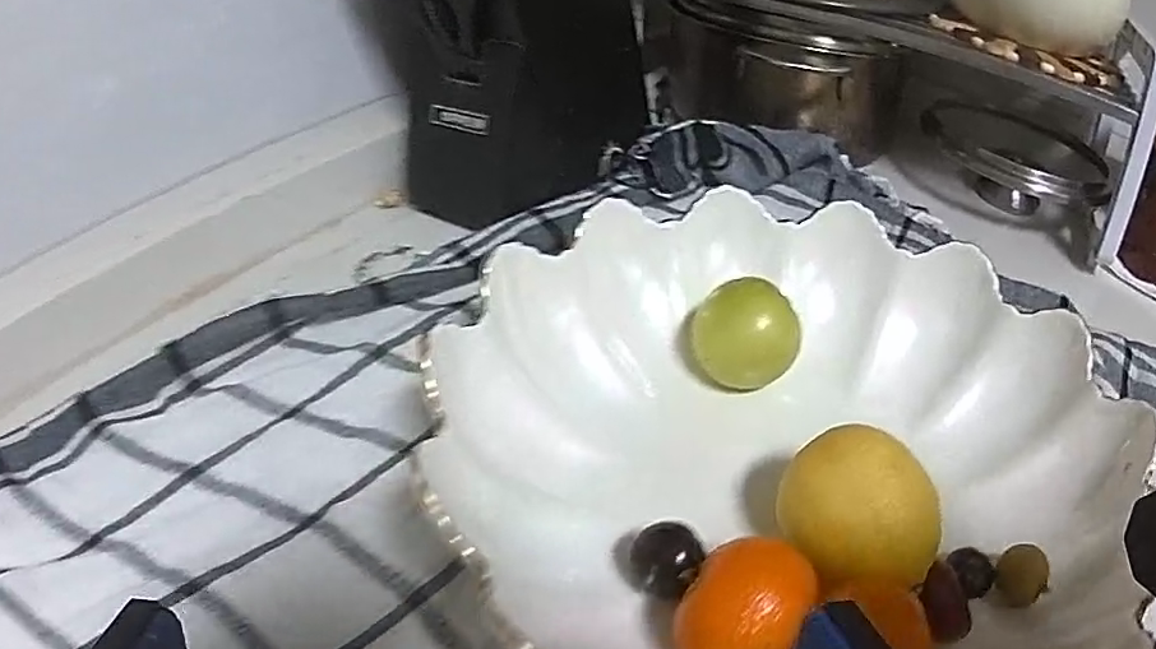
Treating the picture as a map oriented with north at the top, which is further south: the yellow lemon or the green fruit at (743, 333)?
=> the yellow lemon
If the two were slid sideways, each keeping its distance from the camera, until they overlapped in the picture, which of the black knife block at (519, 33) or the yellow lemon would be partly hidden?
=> the black knife block
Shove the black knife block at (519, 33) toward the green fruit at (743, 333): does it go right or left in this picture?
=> right
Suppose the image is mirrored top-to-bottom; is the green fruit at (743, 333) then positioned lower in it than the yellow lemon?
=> yes
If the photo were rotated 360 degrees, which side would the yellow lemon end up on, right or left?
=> right
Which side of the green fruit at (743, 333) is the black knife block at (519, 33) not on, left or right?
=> right
